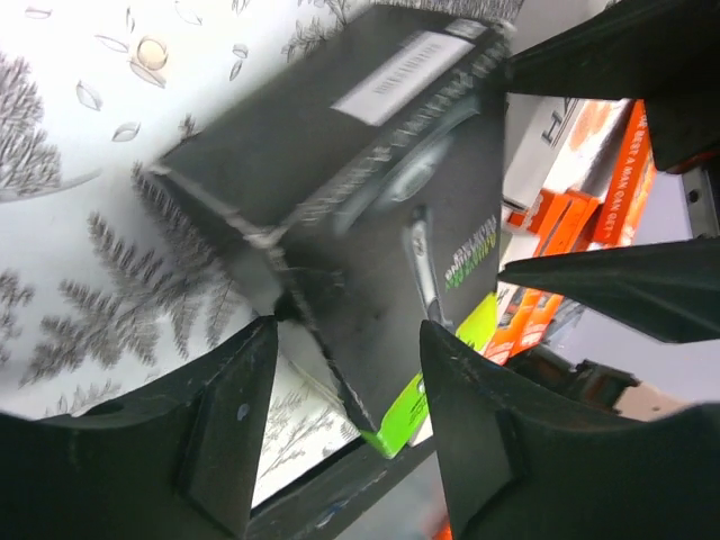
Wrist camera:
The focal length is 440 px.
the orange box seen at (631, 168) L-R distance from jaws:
right: 0.268 metres
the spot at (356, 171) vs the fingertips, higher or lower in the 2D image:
higher
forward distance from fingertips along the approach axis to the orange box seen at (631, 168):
0.265 metres
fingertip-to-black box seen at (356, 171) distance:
0.062 metres
